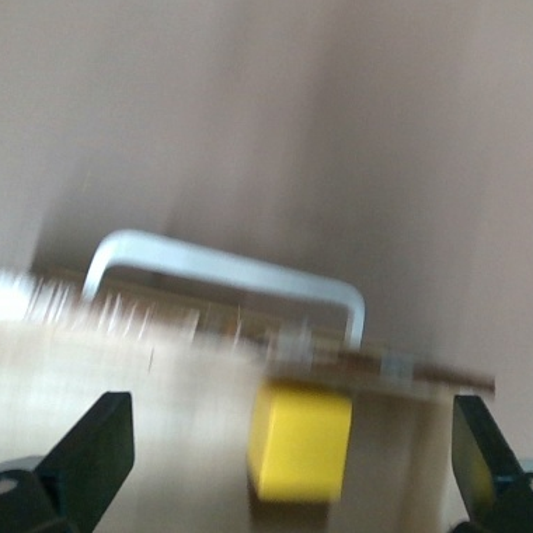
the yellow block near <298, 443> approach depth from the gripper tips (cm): 18.6
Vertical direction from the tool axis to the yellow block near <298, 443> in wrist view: down
